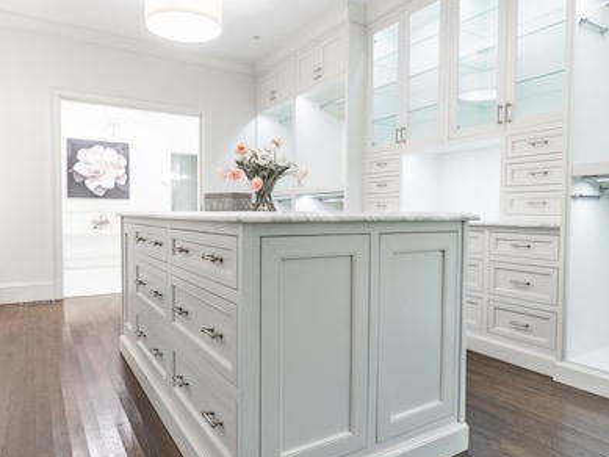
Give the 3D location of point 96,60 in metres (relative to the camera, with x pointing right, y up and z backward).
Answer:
(-2.22, 1.79, -4.19)

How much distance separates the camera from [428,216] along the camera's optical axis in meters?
1.43

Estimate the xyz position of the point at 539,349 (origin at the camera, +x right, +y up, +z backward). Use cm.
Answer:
(134, -70, -247)

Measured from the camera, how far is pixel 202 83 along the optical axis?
489 cm

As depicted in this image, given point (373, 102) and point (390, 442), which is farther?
point (373, 102)

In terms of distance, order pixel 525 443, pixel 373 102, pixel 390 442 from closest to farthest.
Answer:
pixel 390 442
pixel 525 443
pixel 373 102

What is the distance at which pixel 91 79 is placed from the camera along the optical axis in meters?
4.17

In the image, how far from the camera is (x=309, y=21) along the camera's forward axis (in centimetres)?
415

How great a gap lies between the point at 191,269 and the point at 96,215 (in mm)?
6216

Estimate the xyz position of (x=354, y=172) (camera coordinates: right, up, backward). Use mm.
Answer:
(445, 514, -3832)

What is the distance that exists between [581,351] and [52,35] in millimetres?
5112

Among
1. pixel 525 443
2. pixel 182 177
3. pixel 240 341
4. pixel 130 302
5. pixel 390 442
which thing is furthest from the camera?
pixel 182 177

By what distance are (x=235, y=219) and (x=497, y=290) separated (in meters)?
2.18

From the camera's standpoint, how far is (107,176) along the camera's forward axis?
685 cm

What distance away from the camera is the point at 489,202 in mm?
3224

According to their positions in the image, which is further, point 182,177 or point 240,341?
point 182,177

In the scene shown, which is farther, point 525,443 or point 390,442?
point 525,443

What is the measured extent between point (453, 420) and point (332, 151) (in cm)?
322

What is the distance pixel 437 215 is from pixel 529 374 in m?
1.54

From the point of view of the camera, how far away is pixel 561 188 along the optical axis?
241 centimetres

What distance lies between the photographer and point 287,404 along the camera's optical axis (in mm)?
1171

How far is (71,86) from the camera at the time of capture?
4.06 metres

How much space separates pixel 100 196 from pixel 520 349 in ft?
21.6
